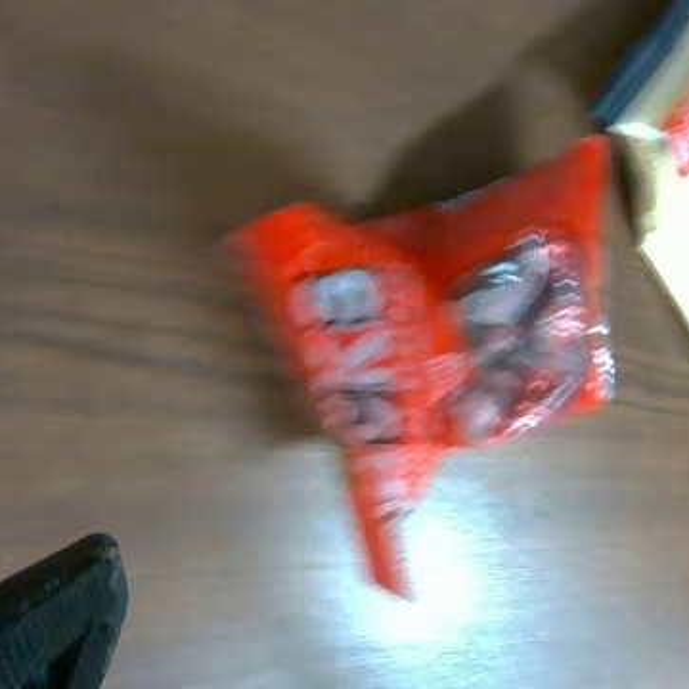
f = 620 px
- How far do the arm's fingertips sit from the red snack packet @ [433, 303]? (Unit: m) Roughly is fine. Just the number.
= 0.11
